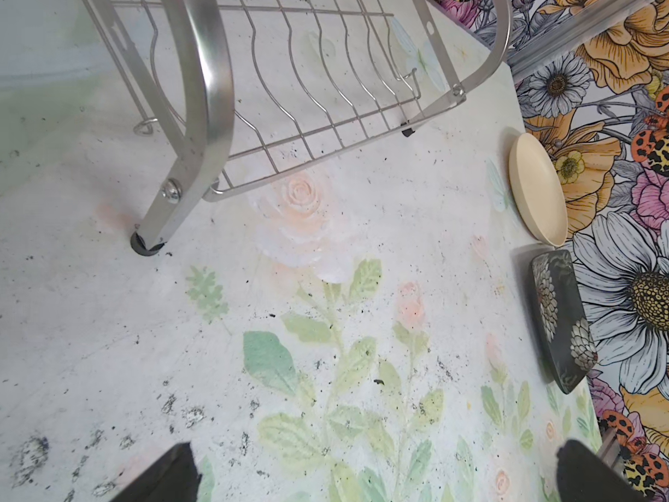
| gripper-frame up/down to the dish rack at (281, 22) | 11.4 centimeters up |
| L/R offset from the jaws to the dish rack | 8.5 centimeters to the left |
